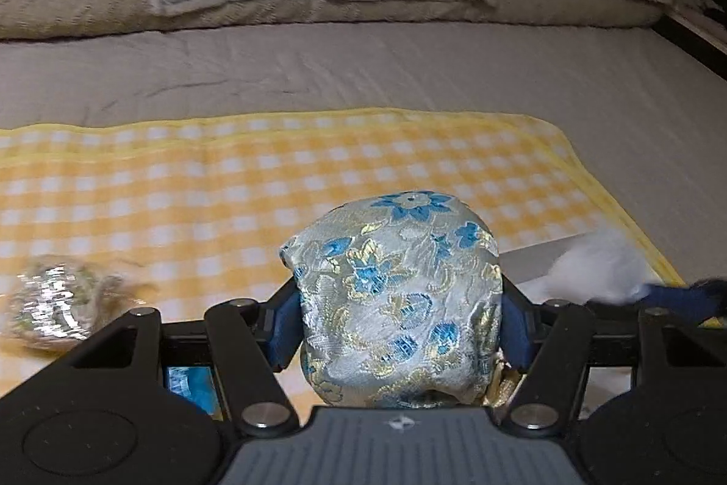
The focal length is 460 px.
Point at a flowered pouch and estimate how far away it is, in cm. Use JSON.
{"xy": [399, 280], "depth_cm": 11.9}
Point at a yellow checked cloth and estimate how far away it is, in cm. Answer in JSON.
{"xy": [199, 203], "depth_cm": 39.1}
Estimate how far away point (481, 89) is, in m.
0.691
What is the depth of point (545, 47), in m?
0.925
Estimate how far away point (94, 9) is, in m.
0.551
